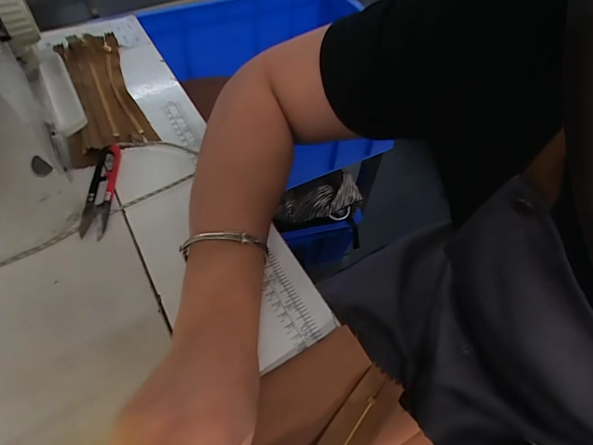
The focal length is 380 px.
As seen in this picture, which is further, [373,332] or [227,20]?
[227,20]

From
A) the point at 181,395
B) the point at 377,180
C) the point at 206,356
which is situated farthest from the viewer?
the point at 377,180

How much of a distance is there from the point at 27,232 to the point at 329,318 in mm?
244

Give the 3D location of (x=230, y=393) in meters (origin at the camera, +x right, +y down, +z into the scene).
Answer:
(-0.035, 0.091, 0.203)

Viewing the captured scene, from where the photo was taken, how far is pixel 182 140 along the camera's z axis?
1.303 feet

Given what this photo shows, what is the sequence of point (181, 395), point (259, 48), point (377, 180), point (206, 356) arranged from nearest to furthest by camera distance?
point (181, 395) → point (206, 356) → point (259, 48) → point (377, 180)

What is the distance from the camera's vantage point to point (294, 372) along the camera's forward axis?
0.861 feet

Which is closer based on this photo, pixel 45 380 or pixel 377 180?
pixel 45 380

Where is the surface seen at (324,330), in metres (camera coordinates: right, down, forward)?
(0.021, 0.081, 0.286)

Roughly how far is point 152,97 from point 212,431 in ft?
1.19

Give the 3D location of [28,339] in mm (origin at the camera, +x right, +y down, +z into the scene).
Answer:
(-190, 83, 269)

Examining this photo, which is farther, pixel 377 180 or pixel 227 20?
pixel 377 180

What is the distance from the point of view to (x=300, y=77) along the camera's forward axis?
299 millimetres

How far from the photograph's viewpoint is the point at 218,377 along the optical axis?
209 mm

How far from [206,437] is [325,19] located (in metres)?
0.93

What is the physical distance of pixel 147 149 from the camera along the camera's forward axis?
38.1cm

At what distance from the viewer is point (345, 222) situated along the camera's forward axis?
2.813 feet

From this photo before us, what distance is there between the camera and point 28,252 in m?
0.31

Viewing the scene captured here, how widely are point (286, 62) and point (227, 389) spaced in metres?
0.24

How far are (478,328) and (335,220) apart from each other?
1.513 ft

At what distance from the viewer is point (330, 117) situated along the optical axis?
1.031 feet

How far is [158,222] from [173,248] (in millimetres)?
32

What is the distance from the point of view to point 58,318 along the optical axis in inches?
11.03
